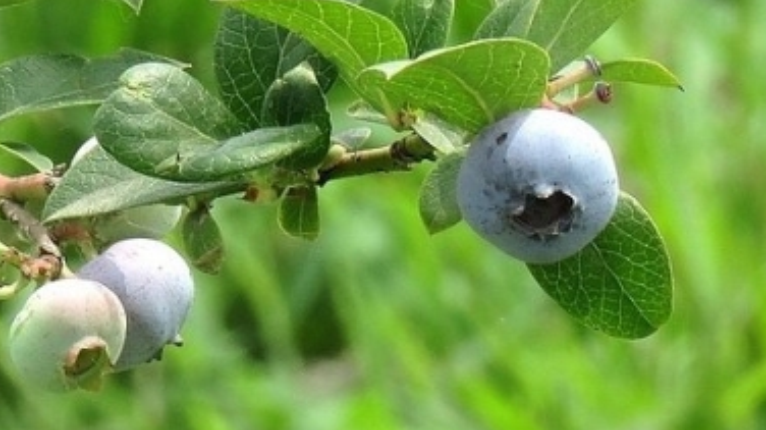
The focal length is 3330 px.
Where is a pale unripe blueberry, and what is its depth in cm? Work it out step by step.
Pixel: (538, 184)
Edges: (457, 186), (618, 184)
Apparent span = √((618 - 457)² + (186 - 184)²) = 161 px
Actual span ≈ 1.5 cm
Depth = focal length × actual span / apparent span = 3330 × 1.5 / 161 = 31.0 cm
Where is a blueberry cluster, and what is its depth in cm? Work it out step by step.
Pixel: (102, 314)
Edges: (15, 365), (186, 267)
Apparent span = √((186 - 15)² + (365 - 267)²) = 197 px
Actual span ≈ 1.8 cm
Depth = focal length × actual span / apparent span = 3330 × 1.8 / 197 = 30.4 cm
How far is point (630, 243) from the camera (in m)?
0.321
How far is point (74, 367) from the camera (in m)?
0.303
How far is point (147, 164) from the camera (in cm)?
30.8
